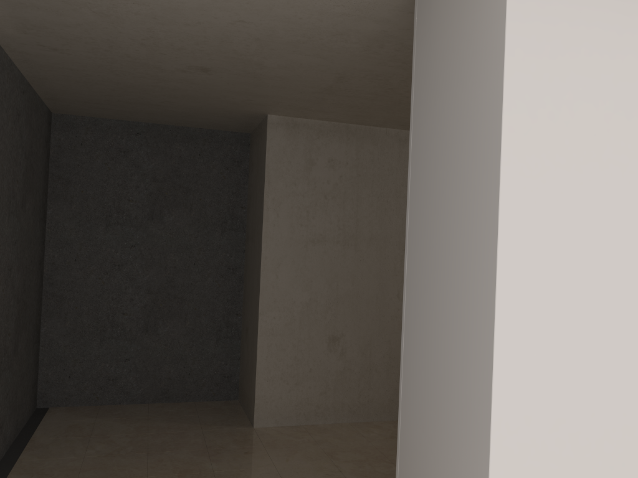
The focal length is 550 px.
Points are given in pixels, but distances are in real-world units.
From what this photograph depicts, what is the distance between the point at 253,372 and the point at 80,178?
7.32ft

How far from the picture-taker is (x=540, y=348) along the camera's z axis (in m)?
1.62

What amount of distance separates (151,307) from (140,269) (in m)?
0.36

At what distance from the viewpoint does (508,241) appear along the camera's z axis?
1.59 metres

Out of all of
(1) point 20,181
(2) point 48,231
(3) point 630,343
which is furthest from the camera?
(2) point 48,231

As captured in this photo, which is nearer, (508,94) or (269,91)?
(508,94)

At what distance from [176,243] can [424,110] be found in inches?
135

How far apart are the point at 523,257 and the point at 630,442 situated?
70cm

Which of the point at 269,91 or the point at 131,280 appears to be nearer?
the point at 269,91

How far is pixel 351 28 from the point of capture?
2.64 meters

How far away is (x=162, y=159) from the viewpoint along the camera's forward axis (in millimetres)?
4955

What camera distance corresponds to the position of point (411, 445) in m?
2.02

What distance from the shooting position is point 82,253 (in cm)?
476

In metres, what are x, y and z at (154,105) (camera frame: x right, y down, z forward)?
(-1.28, -1.04, 4.29)

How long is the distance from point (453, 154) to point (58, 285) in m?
3.97

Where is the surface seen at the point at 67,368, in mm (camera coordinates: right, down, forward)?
(-2147, 1109, 4718)

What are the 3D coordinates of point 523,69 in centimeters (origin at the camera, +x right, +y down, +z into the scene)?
(59, -49, 161)

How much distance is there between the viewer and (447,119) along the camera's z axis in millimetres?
1887

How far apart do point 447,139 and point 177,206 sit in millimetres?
3552

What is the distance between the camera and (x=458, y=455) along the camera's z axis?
172cm

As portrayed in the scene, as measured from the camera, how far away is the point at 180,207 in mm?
4997

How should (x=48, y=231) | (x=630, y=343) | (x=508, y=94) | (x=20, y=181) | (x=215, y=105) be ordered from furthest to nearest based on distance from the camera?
(x=48, y=231) > (x=215, y=105) > (x=20, y=181) > (x=630, y=343) > (x=508, y=94)

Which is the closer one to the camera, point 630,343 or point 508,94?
point 508,94
